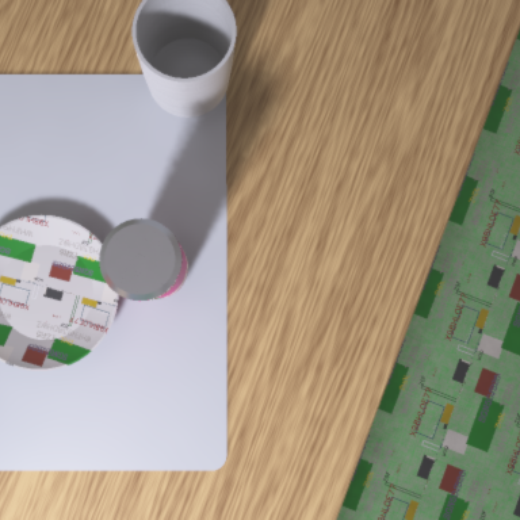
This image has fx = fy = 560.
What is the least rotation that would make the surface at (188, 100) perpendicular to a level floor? 1°.
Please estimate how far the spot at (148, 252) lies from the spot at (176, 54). 8.8 inches.
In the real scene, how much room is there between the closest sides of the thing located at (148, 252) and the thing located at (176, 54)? 4.2 inches.
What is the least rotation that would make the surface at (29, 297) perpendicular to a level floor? 90°.
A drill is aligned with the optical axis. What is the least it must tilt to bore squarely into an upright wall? 84°.
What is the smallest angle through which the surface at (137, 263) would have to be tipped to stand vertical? 90°.
